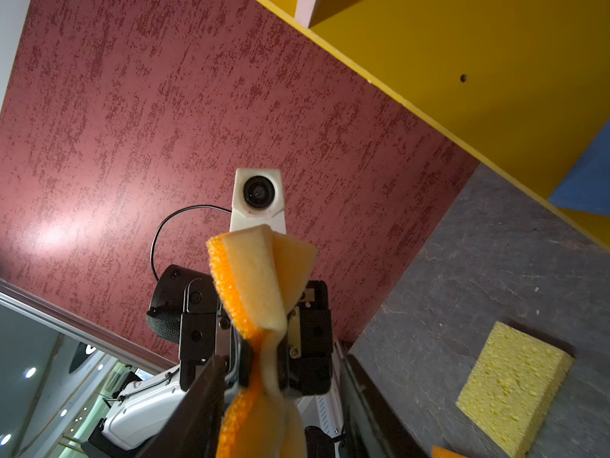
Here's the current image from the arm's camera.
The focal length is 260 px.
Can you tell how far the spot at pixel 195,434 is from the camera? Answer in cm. It's 6.3 cm away.
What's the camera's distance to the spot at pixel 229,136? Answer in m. Maybe 0.551 m.
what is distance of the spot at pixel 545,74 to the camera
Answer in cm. The spot at pixel 545,74 sits about 22.9 cm away.
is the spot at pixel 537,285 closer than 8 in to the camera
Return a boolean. False
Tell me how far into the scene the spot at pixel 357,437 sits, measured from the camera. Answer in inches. Somewhere near 3.2 in.
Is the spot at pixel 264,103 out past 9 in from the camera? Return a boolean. True
